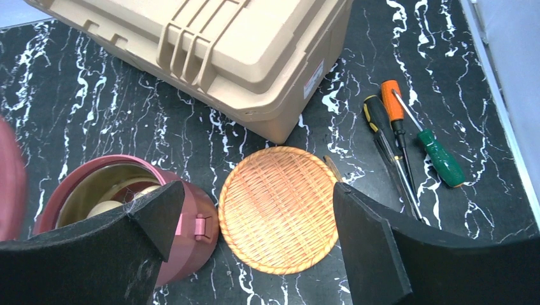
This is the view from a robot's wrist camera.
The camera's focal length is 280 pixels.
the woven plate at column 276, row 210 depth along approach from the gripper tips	11 centimetres
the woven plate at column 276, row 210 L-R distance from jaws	2 centimetres to the right
